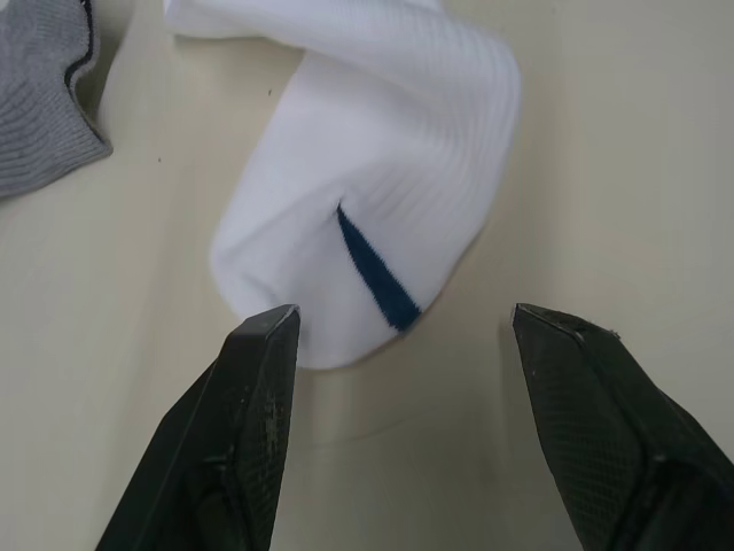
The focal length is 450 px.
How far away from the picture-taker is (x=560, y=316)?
0.09 m

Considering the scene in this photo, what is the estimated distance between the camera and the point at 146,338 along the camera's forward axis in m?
0.15

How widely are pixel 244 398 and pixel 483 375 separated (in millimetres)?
68

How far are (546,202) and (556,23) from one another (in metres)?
0.06

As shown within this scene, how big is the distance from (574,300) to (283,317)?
0.239 ft

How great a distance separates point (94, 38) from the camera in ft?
0.58

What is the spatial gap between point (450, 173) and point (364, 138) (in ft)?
0.08

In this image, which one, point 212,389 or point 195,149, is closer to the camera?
point 212,389

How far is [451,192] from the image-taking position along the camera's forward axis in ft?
0.38

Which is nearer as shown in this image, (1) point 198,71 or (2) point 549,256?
(2) point 549,256

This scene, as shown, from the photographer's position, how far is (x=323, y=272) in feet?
0.37

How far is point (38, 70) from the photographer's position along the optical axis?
179 mm

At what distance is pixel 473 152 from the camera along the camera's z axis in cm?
11.8

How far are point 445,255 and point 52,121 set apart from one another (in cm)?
16.2

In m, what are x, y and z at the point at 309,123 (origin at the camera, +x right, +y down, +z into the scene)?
(-0.016, -0.042, 0.127)

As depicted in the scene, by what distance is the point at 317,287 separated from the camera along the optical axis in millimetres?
112

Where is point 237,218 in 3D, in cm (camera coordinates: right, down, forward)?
(-3.6, -1.5, 12.4)

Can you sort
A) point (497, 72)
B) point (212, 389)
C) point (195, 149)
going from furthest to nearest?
point (195, 149) → point (497, 72) → point (212, 389)

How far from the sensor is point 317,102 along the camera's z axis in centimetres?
12.7

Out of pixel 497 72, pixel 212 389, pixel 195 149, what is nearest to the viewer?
pixel 212 389

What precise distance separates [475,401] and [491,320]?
2.1 centimetres

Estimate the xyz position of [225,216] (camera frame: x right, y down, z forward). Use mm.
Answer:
(-40, -16, 129)

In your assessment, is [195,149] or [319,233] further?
[195,149]
